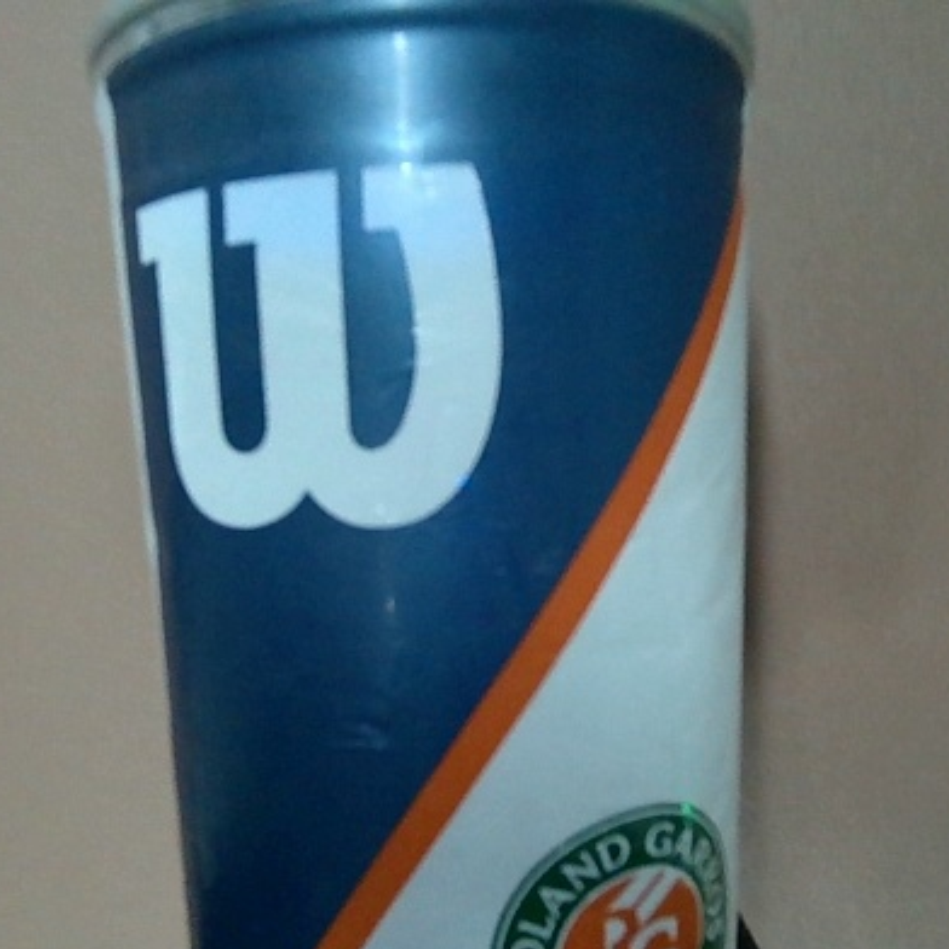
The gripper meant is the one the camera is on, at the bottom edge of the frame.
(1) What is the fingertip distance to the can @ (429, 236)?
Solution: I'd put it at 4.9 in.
